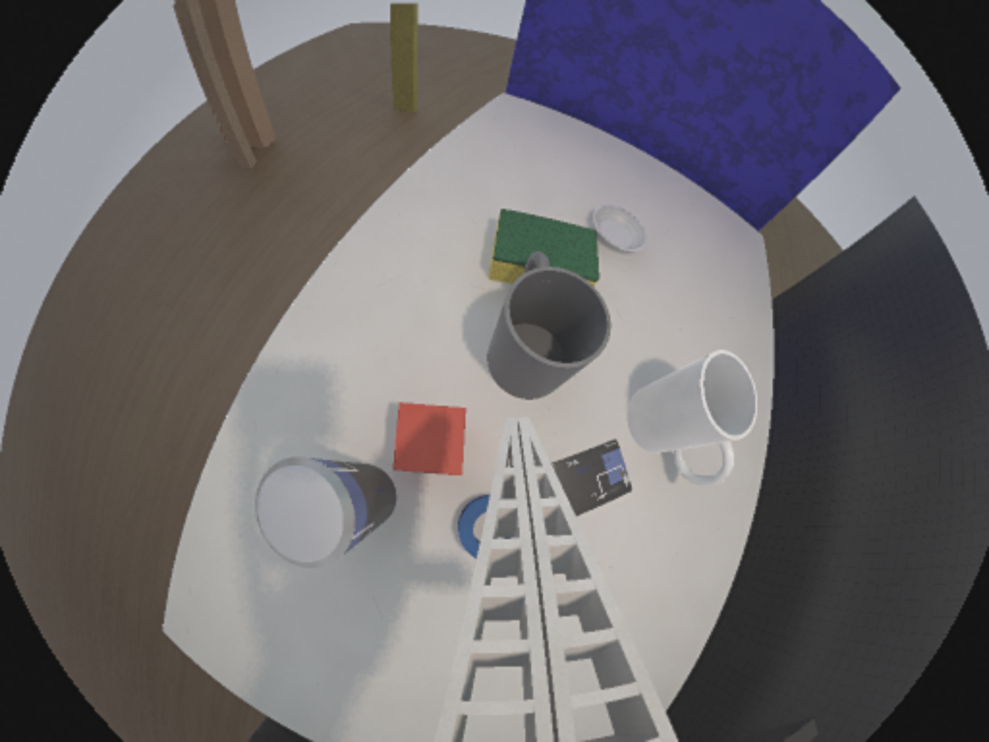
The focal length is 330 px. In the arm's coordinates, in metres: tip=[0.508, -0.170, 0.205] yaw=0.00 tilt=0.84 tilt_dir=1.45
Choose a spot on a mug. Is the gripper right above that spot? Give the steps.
Mug: pixel (549, 329)
Spot straight below the gripper: (479, 449)
Error right in the image ~ 0.065 m
Error up in the image ~ 0.109 m
Image right, in the arm's axes = (cos(yaw), sin(yaw)) = (cos(0.00), sin(0.00)) = (1.000, 0.000)
Image up, in the arm's axes = (-sin(yaw), cos(yaw)) = (0.000, 1.000)
Move = error right * image right + error up * image up = 0.065 * (1.000, 0.000) + 0.109 * (0.000, 1.000) = (0.065, 0.109) m
Target = tip + move = (0.508, -0.170) + (0.065, 0.109) = (0.573, -0.061) m
Distance to move = sqrt(0.065**2 + 0.109**2) = 0.127 m
Lined up (within 0.02 m)? 0.127 >= 0.02, so no
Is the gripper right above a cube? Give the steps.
Cube: pixel (429, 439)
Spot straight below the gripper: (479, 449)
Error right in the image ~ -0.039 m
Error up in the image ~ 0.004 m
Image right, in the arm's axes = (cos(yaw), sin(yaw)) = (cos(0.00), sin(0.00)) = (1.000, 0.000)
Image up, in the arm's axes = (-sin(yaw), cos(yaw)) = (0.000, 1.000)
Move = error right * image right + error up * image up = -0.039 * (1.000, 0.000) + 0.004 * (0.000, 1.000) = (-0.039, 0.004) m
Target = tip + move = (0.508, -0.170) + (-0.039, 0.004) = (0.469, -0.166) m
Distance to move = sqrt((-0.039)**2 + 0.004**2) = 0.039 m
Lined up (within 0.02 m)? 0.039 >= 0.02, so no
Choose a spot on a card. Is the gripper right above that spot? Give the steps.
Card: pixel (593, 476)
Spot straight below the gripper: (479, 449)
Error right in the image ~ 0.102 m
Error up in the image ~ -0.028 m
Image right, in the arm's axes = (cos(yaw), sin(yaw)) = (cos(0.00), sin(0.00)) = (1.000, 0.000)
Image up, in the arm's axes = (-sin(yaw), cos(yaw)) = (0.000, 1.000)
Move = error right * image right + error up * image up = 0.102 * (1.000, 0.000) + (-0.028) * (0.000, 1.000) = (0.102, -0.028) m
Target = tip + move = (0.508, -0.170) + (0.102, -0.028) = (0.610, -0.198) m
Distance to move = sqrt(0.102**2 + (-0.028)**2) = 0.106 m
Lined up (within 0.02 m)? 0.106 >= 0.02, so no
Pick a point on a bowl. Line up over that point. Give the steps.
Bowl: pixel (619, 228)
Spot straight below the gripper: (479, 449)
Error right in the image ~ 0.176 m
Error up in the image ~ 0.261 m
Image right, in the arm's axes = (cos(yaw), sin(yaw)) = (cos(0.00), sin(0.00)) = (1.000, 0.000)
Image up, in the arm's axes = (-sin(yaw), cos(yaw)) = (0.000, 1.000)
Move = error right * image right + error up * image up = 0.176 * (1.000, 0.000) + 0.261 * (0.000, 1.000) = (0.176, 0.261) m
Target = tip + move = (0.508, -0.170) + (0.176, 0.261) = (0.684, 0.091) m
Distance to move = sqrt(0.176**2 + 0.261**2) = 0.315 m
Lined up already (within 0.02 m)? 0.315 >= 0.02, so no
